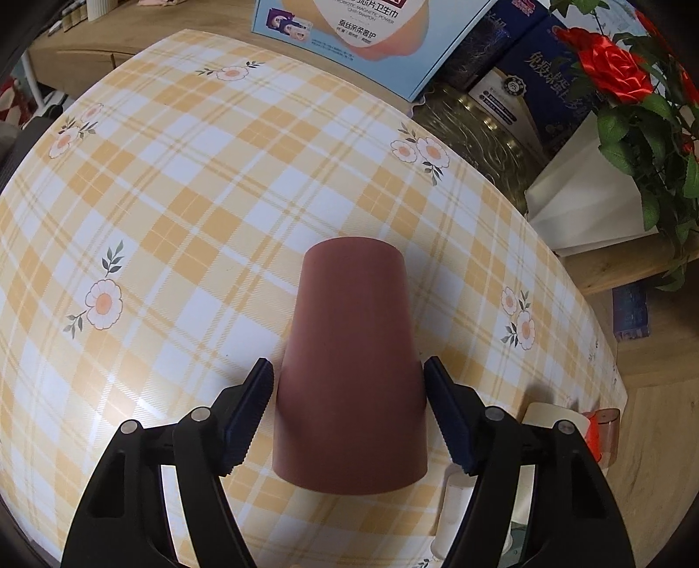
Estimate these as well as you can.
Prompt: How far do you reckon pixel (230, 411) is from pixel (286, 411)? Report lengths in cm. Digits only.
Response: 2.1

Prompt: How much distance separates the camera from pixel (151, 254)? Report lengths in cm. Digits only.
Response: 12.8

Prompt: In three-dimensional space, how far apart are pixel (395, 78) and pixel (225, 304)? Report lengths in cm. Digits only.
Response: 32.9

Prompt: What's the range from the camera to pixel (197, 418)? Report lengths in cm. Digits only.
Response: 6.5

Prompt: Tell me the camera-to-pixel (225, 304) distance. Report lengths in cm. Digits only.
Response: 13.9

